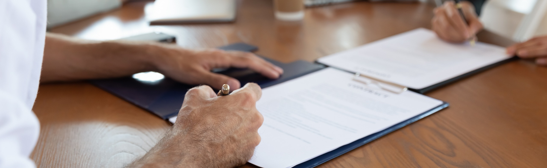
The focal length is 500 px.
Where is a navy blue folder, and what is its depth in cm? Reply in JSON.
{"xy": [175, 91], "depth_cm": 75.2}
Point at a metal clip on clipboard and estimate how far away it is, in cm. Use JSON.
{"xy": [379, 83], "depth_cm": 78.8}
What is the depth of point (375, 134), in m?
0.64
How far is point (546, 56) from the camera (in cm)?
89.9
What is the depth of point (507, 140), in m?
0.64
